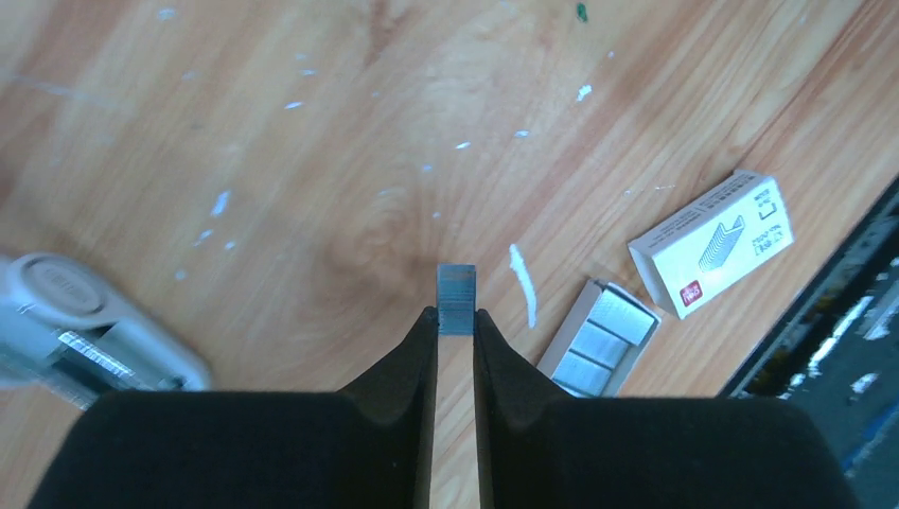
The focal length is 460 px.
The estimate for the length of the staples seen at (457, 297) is 0.9 in.
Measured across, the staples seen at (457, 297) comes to 0.5 in.
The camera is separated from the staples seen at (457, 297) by 5.7 in.
